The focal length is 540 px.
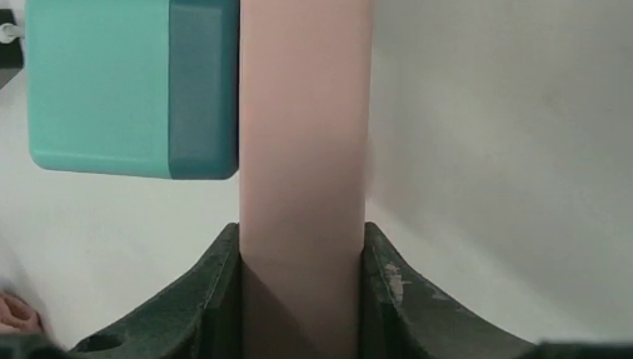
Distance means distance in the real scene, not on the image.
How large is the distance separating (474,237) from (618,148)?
5.3 centimetres

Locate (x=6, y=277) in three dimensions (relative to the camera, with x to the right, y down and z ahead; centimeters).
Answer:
(-32.6, 10.3, 56.6)

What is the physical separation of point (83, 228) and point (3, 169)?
0.17 m

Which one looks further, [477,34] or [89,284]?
[89,284]

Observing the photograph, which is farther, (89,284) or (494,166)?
(89,284)

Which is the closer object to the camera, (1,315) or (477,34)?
(477,34)

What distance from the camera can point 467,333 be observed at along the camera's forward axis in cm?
7.6

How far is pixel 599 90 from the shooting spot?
146mm

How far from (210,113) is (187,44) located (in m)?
0.01

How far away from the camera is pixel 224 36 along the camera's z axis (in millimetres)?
109

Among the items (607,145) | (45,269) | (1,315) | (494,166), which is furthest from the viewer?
(1,315)

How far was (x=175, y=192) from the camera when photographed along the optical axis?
30.5 cm

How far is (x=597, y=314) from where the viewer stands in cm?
15.8

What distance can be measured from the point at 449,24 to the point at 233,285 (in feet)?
0.37

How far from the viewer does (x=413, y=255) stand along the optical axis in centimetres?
19.9

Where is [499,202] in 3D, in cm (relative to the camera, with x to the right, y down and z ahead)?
(5.8, 0.7, 17.2)

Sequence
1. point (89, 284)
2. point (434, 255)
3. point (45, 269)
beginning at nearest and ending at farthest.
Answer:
1. point (434, 255)
2. point (89, 284)
3. point (45, 269)

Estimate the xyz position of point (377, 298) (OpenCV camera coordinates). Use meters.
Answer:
(0.011, 0.021, 0.096)

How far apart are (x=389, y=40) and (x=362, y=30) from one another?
8.3 cm

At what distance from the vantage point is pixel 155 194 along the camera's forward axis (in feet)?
1.05

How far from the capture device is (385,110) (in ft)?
0.64

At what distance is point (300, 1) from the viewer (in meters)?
0.11

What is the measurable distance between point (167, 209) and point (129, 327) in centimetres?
24.1
